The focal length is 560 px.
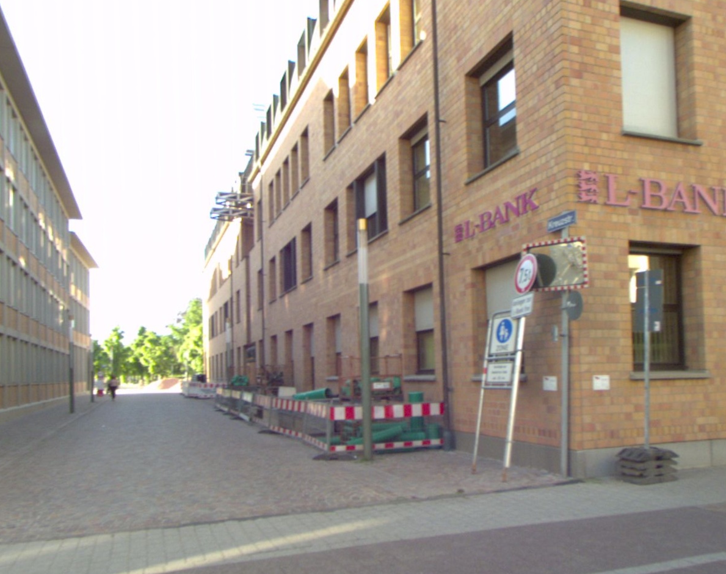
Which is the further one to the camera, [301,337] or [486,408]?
[301,337]

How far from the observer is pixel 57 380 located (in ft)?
105

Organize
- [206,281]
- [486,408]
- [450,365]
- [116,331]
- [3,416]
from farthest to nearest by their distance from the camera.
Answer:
[116,331], [206,281], [3,416], [450,365], [486,408]

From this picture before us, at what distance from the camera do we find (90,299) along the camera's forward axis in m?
53.5

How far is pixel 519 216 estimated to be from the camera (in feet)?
31.0

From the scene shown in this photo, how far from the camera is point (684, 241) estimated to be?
9.19 meters

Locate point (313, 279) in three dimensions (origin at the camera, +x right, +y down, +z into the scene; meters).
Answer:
(-1.89, -0.19, 20.62)

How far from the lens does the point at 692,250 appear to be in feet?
30.7

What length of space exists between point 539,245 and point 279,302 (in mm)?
18284

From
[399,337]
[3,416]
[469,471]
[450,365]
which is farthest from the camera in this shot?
[3,416]

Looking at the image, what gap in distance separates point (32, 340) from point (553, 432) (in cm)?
2526

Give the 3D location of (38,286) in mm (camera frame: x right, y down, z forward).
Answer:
(-16705, 7, 27835)

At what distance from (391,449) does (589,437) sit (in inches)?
152

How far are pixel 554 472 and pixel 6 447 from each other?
507 inches

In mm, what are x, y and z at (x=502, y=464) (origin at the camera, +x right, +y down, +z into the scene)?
(2395, 3105, 9497)

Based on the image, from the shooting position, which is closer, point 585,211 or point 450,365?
point 585,211

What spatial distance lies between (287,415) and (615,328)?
9.24 meters

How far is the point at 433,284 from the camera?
12.1 m

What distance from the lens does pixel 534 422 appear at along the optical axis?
8.84 metres

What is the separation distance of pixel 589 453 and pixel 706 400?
2.43 meters

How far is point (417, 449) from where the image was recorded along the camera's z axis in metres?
10.8

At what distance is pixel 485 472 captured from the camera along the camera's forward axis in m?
9.14
